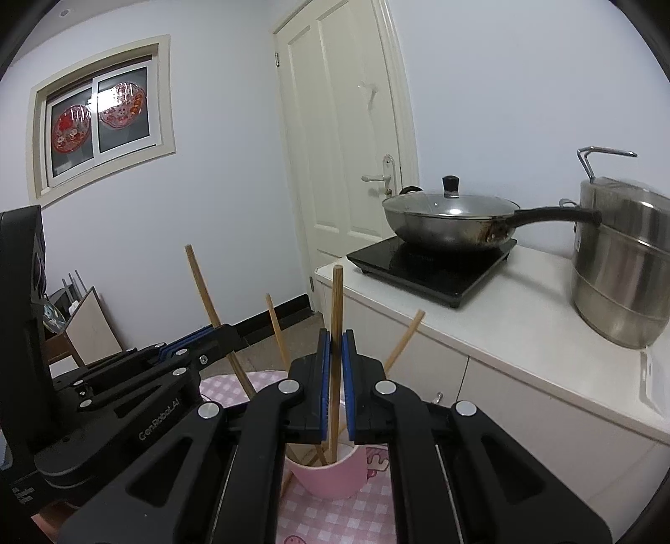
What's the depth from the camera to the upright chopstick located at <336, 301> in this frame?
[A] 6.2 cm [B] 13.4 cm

[B]

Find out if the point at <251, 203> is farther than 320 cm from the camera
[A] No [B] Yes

[A]

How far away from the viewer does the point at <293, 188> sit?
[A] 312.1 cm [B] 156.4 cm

[B]

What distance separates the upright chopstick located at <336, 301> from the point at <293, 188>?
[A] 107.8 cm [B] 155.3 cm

[B]

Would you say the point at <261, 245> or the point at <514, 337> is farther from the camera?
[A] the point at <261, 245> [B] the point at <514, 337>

[A]

